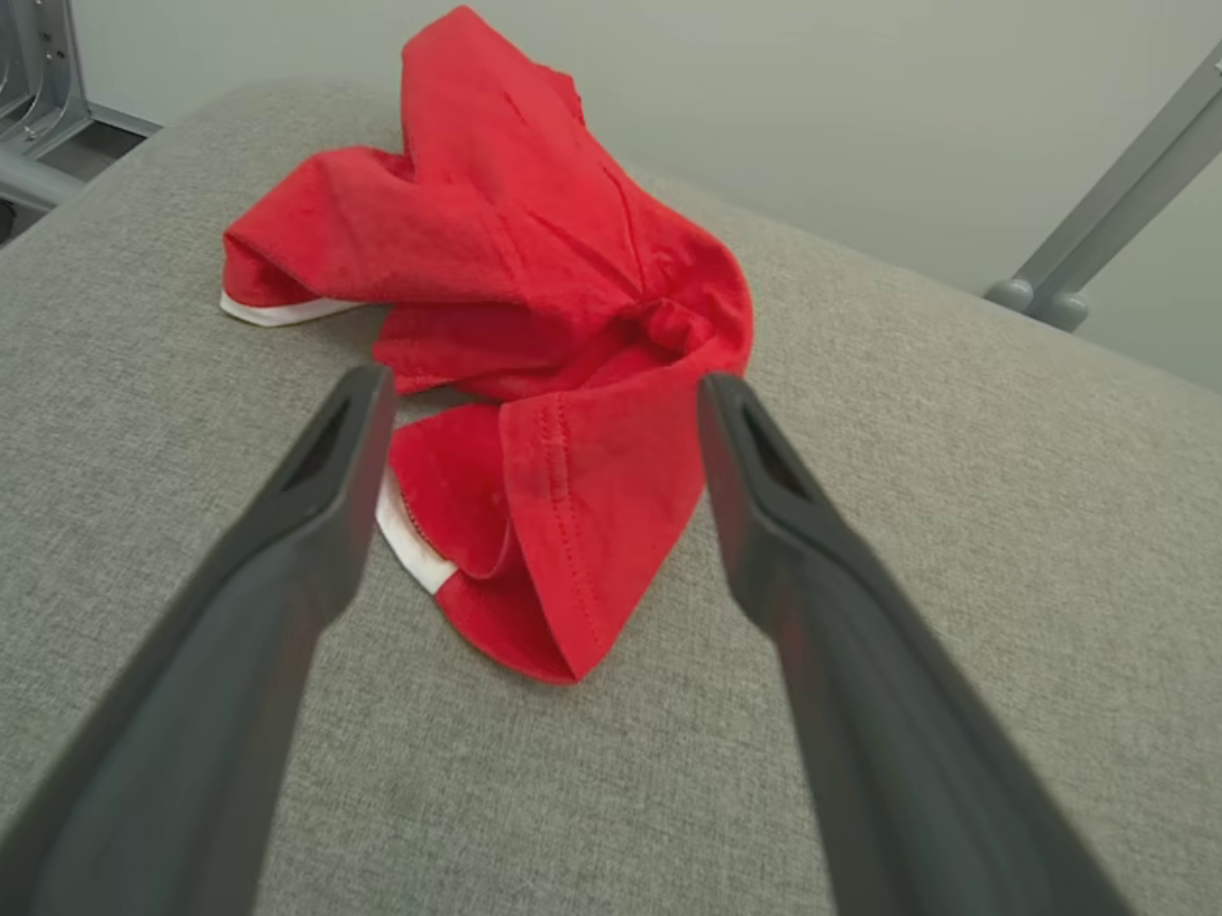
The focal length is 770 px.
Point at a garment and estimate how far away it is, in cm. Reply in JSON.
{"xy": [522, 333], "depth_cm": 22.0}
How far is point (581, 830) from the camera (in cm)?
18.4
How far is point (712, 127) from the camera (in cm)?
62.6
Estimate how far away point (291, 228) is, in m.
0.247
